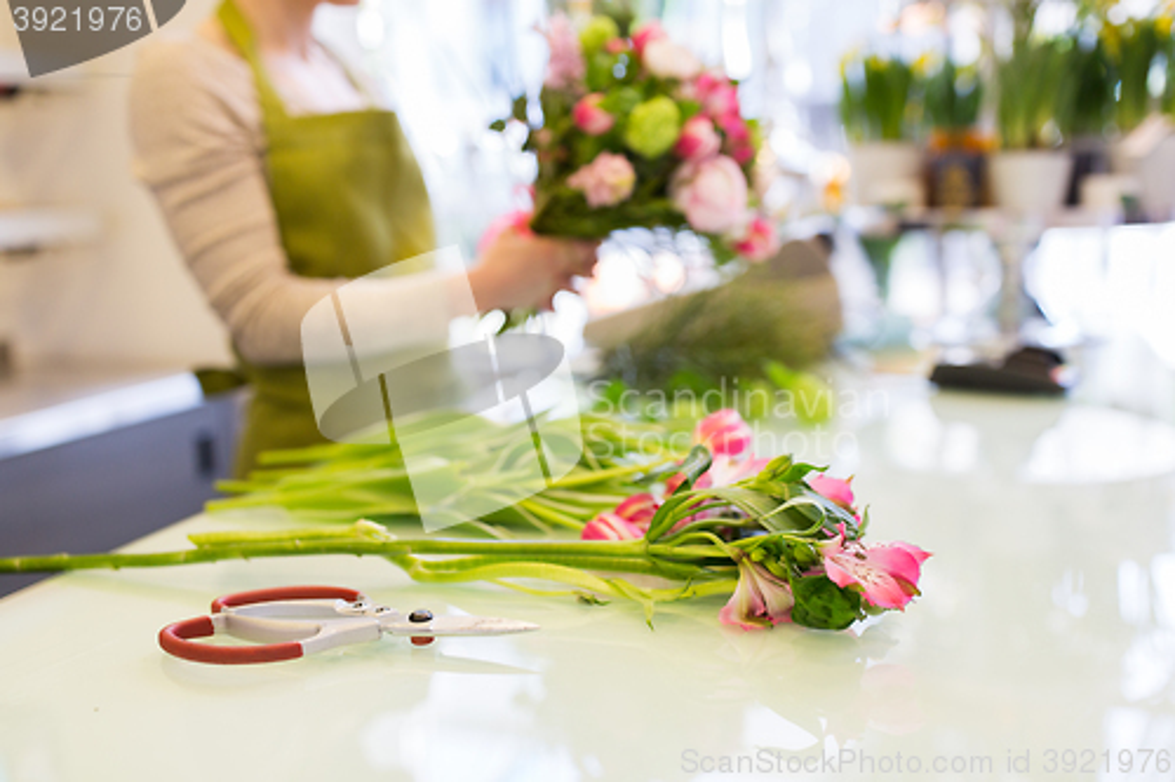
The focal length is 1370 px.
> Identify whichever of the spot at pixel (x=534, y=259) and the potted plant at (x=1032, y=127) lies farther from the camera.
(A) the spot at pixel (x=534, y=259)
(B) the potted plant at (x=1032, y=127)
(B) the potted plant at (x=1032, y=127)
> Between the flower bouquet at (x=638, y=142) and the spot at pixel (x=1117, y=304), which is nearer the lens?
(A) the flower bouquet at (x=638, y=142)
(B) the spot at pixel (x=1117, y=304)
(A) the flower bouquet at (x=638, y=142)
> Next: the spot at pixel (x=967, y=92) or the spot at pixel (x=757, y=341), which is closer to the camera?
(A) the spot at pixel (x=967, y=92)
(B) the spot at pixel (x=757, y=341)
(B) the spot at pixel (x=757, y=341)
> In the actual world, the flower bouquet at (x=638, y=142) is how far from the potted plant at (x=1032, y=127)?
(A) 0.3 metres
(B) 0.8 metres
(C) 0.5 metres
(B) 0.8 metres
> What is the Euclidean distance between the spot at pixel (x=1117, y=304) and the spot at pixel (x=534, y=259)?
(A) 0.2 metres
(B) 0.4 metres
(C) 0.7 metres
(D) 1.1 metres
(D) 1.1 metres
> distance from the spot at pixel (x=967, y=92) to the spot at pixel (x=757, y=341)?
(A) 0.7 metres
(B) 1.1 metres
(A) 0.7 metres
